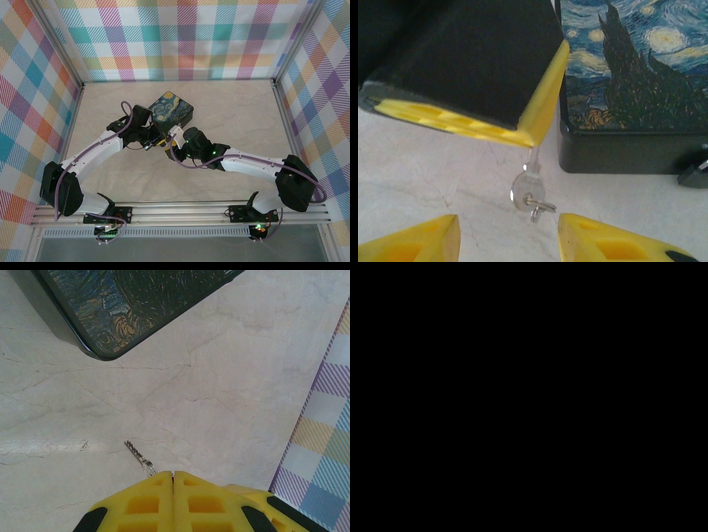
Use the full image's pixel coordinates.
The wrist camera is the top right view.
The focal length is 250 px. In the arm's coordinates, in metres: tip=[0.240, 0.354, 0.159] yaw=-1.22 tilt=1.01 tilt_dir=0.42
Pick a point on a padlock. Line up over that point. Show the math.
Padlock: pixel (697, 169)
Spot straight below the gripper: (527, 258)
Error right in the picture ~ 0.139 m
Error up in the picture ~ 0.058 m
Picture right, in the arm's axes = (cos(yaw), sin(yaw)) = (cos(-1.22), sin(-1.22)) = (0.344, -0.939)
Picture up, in the arm's axes = (-sin(yaw), cos(yaw)) = (0.939, 0.344)
Move = error right * picture right + error up * picture up = 0.139 * (0.344, -0.939) + 0.058 * (0.939, 0.344) = (0.102, -0.111) m
Goal = tip + move = (0.240, 0.354) + (0.102, -0.111) = (0.342, 0.243) m
Length of the move = sqrt(0.102**2 + (-0.111)**2) = 0.151 m
Lined up already (within 0.02 m)? 0.151 >= 0.02, so no
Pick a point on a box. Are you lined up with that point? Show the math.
Box: pixel (632, 64)
Spot straight below the gripper: (527, 258)
Error right in the picture ~ 0.095 m
Error up in the picture ~ 0.129 m
Picture right, in the arm's axes = (cos(yaw), sin(yaw)) = (cos(-1.22), sin(-1.22)) = (0.344, -0.939)
Picture up, in the arm's axes = (-sin(yaw), cos(yaw)) = (0.939, 0.344)
Move = error right * picture right + error up * picture up = 0.095 * (0.344, -0.939) + 0.129 * (0.939, 0.344) = (0.154, -0.045) m
Goal = tip + move = (0.240, 0.354) + (0.154, -0.045) = (0.394, 0.309) m
Length of the move = sqrt(0.154**2 + (-0.045)**2) = 0.160 m
Lined up (within 0.02 m)? 0.160 >= 0.02, so no
